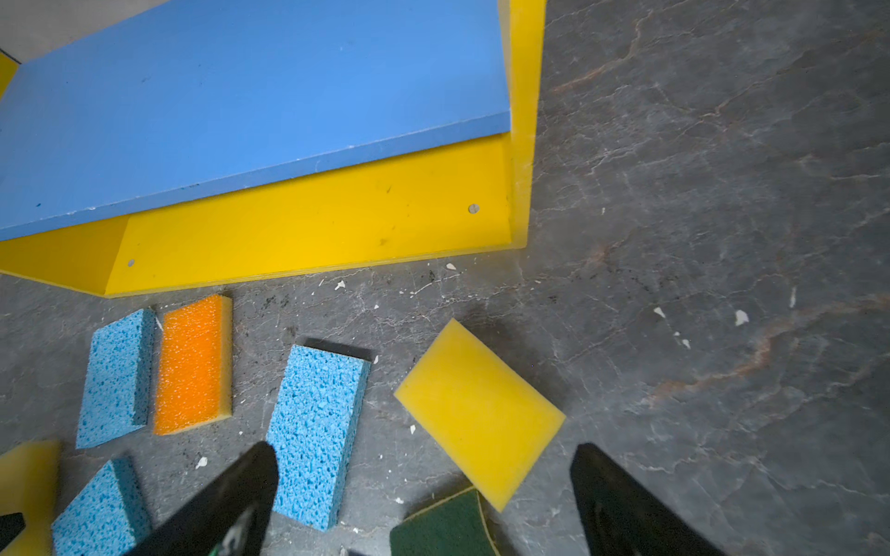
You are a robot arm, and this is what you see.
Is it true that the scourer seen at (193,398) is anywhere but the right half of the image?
Yes.
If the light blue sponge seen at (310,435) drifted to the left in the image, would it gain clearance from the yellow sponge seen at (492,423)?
Yes.
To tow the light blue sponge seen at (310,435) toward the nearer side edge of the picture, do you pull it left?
Yes.
